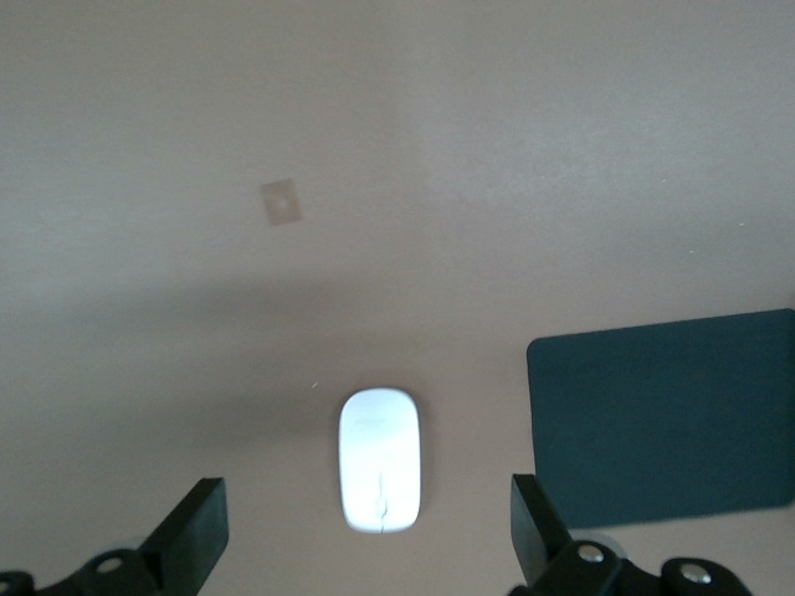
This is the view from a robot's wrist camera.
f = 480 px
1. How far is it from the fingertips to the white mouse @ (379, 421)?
roughly 19.7 cm
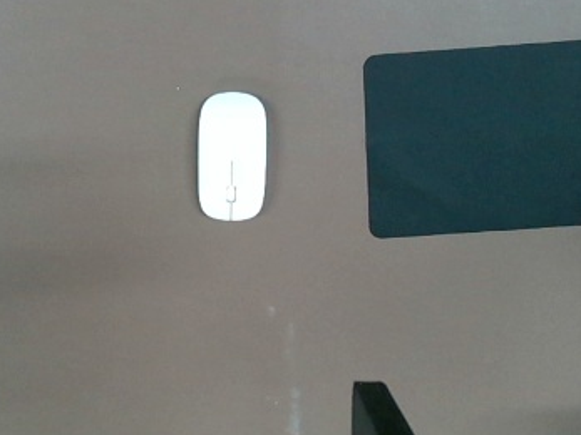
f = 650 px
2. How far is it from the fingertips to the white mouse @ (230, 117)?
roughly 40.3 cm
